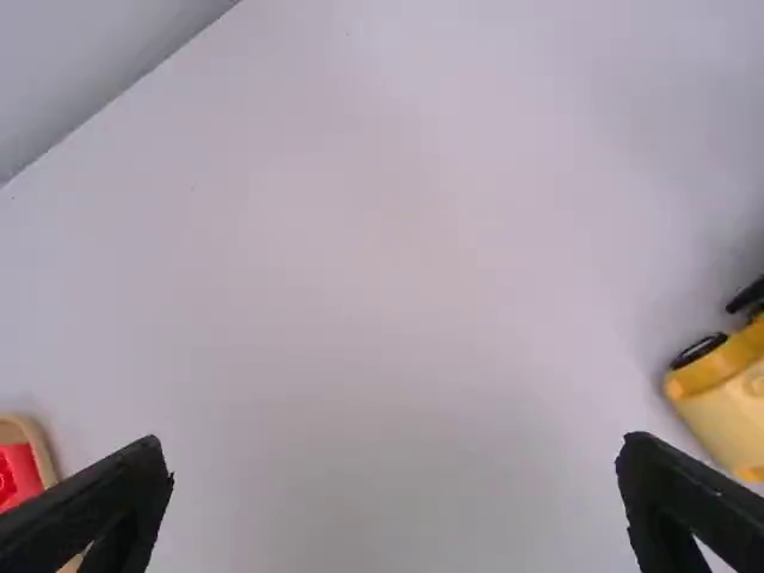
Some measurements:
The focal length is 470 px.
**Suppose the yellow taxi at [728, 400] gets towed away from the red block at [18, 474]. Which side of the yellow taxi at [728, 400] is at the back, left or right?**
Left

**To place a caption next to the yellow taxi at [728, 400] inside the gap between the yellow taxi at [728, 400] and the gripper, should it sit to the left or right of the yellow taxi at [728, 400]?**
Left

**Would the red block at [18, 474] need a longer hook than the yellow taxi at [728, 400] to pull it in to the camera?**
Yes

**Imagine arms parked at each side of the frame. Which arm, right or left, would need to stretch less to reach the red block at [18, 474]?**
Left

